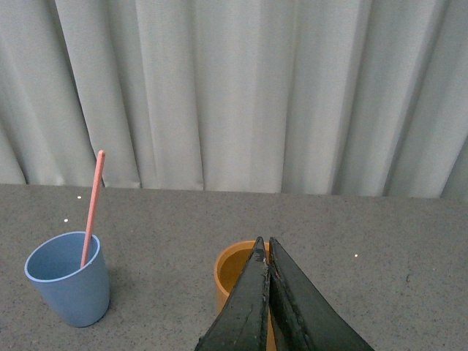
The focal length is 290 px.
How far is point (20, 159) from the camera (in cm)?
65.8
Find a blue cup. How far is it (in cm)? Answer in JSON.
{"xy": [75, 292], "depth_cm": 32.9}
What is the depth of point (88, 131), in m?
0.587
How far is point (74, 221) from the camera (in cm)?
54.7
